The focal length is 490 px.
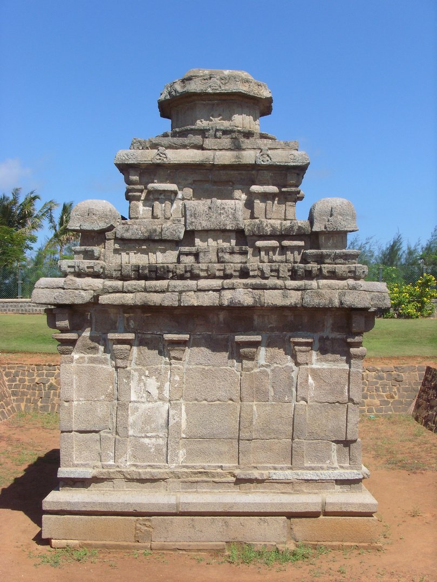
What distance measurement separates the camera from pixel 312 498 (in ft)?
20.1

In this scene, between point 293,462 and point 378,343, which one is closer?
point 293,462

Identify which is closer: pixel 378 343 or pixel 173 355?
pixel 173 355

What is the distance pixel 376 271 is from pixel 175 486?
87.4 feet

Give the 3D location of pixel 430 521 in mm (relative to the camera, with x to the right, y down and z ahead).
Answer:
(3273, 3556, 7609)

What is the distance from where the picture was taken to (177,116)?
740 cm

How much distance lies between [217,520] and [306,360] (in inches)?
89.0

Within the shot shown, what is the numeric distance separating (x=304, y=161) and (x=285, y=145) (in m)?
0.39

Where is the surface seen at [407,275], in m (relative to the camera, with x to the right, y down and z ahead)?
(10.23, -0.83, 26.77)

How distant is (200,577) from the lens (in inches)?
221

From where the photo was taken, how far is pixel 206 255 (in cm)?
639

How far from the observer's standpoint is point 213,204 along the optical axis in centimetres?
649

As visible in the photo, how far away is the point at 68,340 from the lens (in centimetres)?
627

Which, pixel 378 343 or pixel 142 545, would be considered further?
pixel 378 343

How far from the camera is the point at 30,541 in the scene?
6.44m

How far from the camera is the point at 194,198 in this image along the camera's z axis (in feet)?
22.0

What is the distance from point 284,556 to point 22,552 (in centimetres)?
324

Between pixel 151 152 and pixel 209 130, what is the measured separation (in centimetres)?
90

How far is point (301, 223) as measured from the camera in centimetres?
638

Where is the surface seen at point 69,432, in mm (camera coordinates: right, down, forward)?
(-1904, 1808, 6301)

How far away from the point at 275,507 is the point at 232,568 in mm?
842
